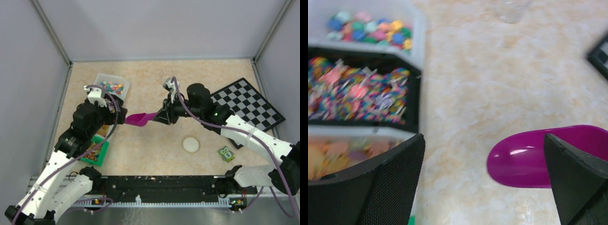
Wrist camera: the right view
Q: how far the magenta scoop @ (x=525, y=161) from gripper fingers
Round it.
A: 7 cm.
